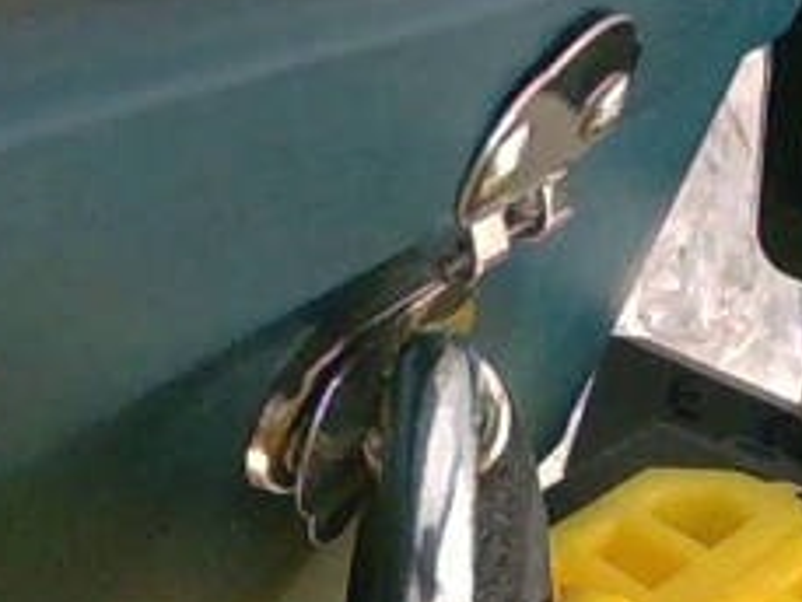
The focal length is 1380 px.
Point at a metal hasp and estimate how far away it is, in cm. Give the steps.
Pixel: (309, 456)
Endpoints: (284, 491), (622, 18)
Apparent size = sqrt((622 - 284)**2 + (491 - 18)**2) = 581 px
Real size ~ 3.7 cm
Distance from the camera = focal length * real size / apparent size = 1380 * 3.7 / 581 = 8.8 cm
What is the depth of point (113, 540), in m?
0.075
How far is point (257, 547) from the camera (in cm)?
9.3
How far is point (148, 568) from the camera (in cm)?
8.0
